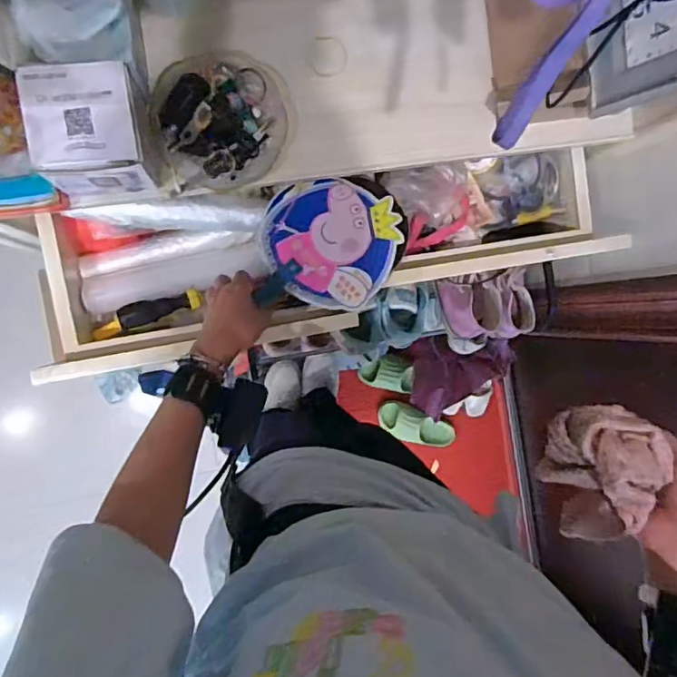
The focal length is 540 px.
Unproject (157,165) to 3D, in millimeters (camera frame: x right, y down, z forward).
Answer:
(-201, -192, 599)

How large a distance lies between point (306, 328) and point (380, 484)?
0.711ft

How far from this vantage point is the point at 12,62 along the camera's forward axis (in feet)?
1.640

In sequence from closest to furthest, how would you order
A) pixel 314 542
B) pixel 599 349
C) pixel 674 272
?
pixel 314 542 → pixel 674 272 → pixel 599 349

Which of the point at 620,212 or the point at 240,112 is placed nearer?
the point at 240,112

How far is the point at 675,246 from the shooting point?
786 mm

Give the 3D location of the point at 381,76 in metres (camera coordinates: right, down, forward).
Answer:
(0.052, -0.318, 0.657)

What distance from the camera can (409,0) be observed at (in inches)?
25.06

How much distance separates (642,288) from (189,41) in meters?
0.745

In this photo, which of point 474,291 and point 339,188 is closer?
point 339,188

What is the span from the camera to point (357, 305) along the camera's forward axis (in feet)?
2.180

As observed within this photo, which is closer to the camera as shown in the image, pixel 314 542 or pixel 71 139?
pixel 314 542

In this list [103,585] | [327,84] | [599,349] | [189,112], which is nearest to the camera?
[103,585]

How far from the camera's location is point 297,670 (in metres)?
0.250

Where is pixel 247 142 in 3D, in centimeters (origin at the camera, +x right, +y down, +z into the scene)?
(-10.3, -22.0, 60.8)

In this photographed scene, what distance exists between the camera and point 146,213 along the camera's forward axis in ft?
2.198

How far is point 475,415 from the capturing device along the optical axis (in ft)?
5.873

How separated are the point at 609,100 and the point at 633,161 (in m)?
0.230

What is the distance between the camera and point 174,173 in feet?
1.965

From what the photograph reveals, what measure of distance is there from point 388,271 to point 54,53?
1.348ft

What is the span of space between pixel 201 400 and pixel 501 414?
4.822 ft

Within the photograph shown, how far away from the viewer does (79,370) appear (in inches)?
25.96

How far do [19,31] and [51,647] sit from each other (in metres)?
0.514
